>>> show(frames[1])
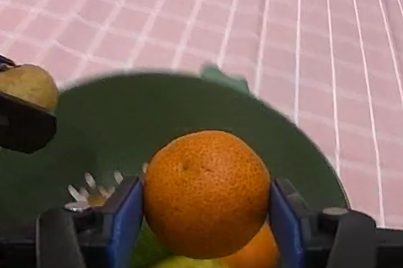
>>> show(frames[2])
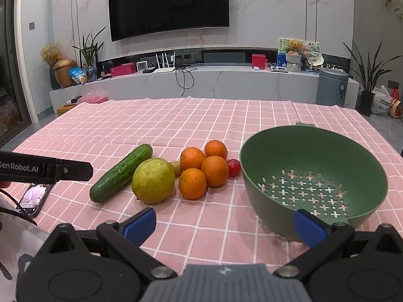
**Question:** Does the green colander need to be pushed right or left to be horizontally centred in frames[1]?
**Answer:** right

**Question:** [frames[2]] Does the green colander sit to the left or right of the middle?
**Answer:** right

